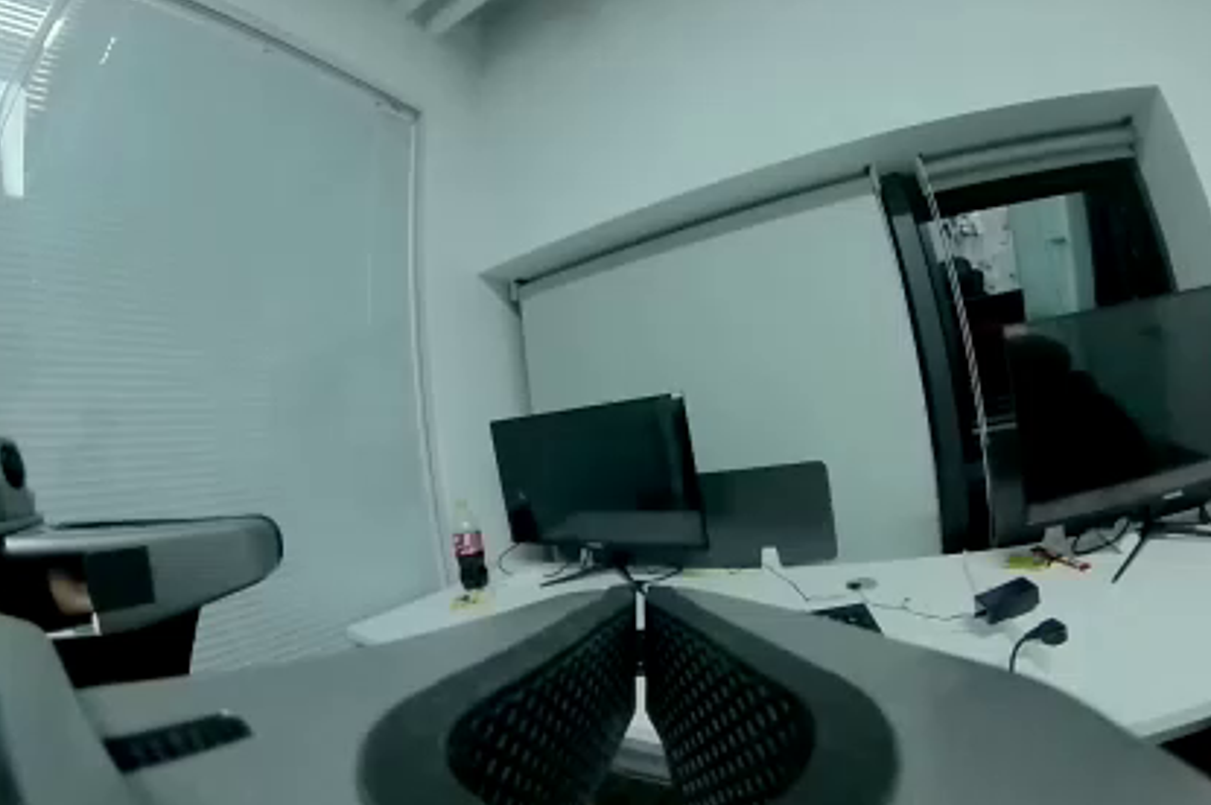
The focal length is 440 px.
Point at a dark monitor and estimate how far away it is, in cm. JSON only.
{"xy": [599, 473], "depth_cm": 110.2}
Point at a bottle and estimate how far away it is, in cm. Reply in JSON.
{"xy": [471, 552], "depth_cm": 117.3}
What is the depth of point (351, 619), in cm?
96.2
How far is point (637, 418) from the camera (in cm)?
103.9
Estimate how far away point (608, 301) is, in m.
1.496
